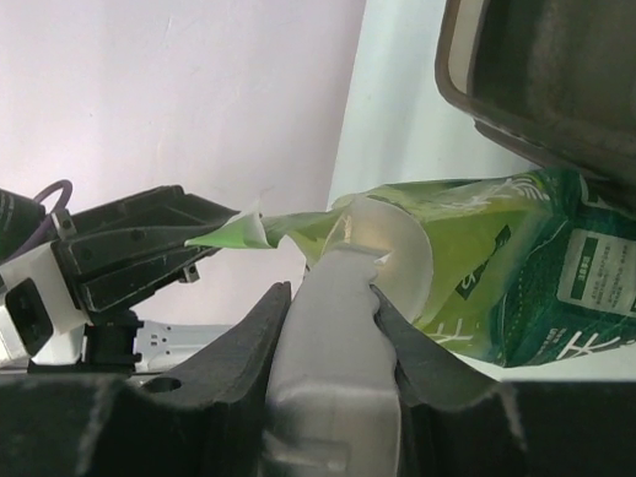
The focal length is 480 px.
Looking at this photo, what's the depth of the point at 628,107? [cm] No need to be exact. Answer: Looks like 35 centimeters.
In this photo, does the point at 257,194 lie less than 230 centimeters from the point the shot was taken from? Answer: Yes
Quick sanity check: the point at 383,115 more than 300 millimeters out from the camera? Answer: Yes
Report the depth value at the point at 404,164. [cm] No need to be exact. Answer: The depth is 69 centimeters.
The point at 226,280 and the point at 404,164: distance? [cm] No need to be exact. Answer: It comes to 52 centimeters.
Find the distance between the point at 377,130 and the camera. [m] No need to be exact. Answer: Estimated at 0.78 meters.
